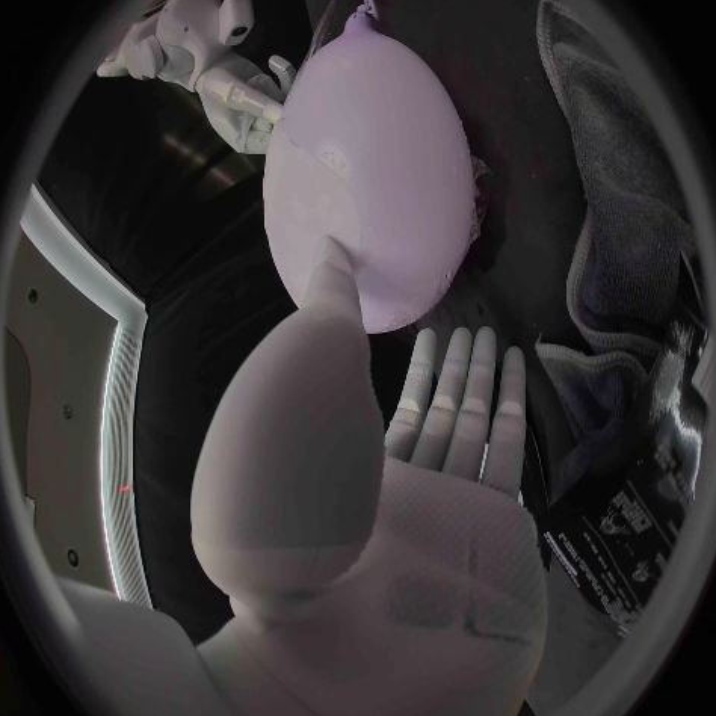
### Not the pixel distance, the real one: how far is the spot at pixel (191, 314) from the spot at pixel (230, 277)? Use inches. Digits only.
11.3

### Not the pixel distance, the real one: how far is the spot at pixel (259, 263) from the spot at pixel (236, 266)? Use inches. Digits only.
5.9

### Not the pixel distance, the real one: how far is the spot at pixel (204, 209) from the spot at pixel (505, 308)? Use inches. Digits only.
54.2

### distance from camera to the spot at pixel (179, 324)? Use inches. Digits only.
34.3

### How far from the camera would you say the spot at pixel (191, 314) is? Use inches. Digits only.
34.1

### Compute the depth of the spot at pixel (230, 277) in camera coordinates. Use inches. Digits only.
34.1

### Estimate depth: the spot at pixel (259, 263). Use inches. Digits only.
33.3

